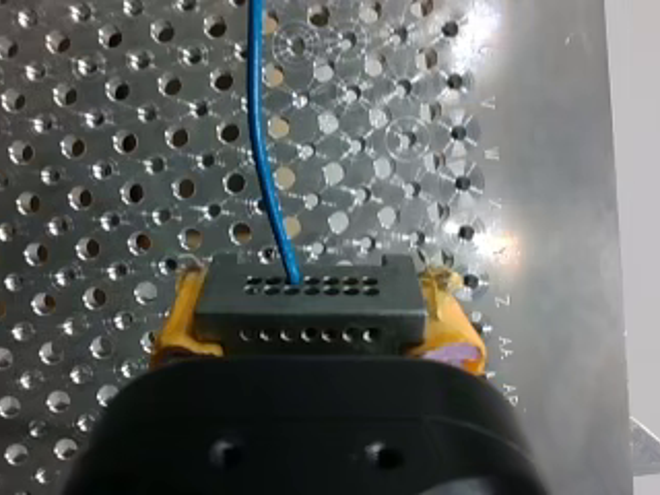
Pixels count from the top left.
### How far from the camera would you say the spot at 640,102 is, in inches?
10.2in.

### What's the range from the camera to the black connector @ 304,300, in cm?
11.5cm.

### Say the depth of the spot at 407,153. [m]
0.248m.

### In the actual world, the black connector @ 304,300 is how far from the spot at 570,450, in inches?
7.7in.

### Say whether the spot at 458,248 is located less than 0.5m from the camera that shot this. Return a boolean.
True

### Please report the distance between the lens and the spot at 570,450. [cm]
26.2cm.

